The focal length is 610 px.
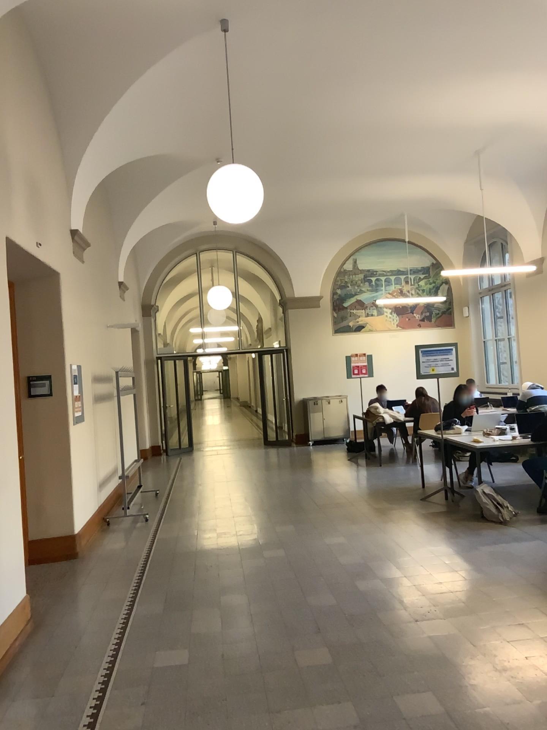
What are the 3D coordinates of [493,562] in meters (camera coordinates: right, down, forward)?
(1.71, 1.58, 4.70)

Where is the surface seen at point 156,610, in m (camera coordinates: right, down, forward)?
(-0.79, 1.72, 4.13)

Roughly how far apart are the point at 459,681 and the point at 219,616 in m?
1.61

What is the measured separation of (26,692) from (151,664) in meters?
0.65

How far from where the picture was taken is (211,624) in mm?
3861

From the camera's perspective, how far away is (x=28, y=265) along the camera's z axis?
478cm

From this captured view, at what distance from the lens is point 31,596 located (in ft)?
14.7

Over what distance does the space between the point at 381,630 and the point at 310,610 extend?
55 centimetres

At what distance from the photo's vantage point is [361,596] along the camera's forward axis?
416cm

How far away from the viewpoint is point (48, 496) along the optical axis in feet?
16.4

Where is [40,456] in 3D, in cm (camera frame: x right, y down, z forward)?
(-187, 80, 489)

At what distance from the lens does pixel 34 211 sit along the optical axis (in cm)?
475

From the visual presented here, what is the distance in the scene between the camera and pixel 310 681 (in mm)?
3094

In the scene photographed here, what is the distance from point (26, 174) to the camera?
459cm

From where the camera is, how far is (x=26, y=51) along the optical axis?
4.89 m
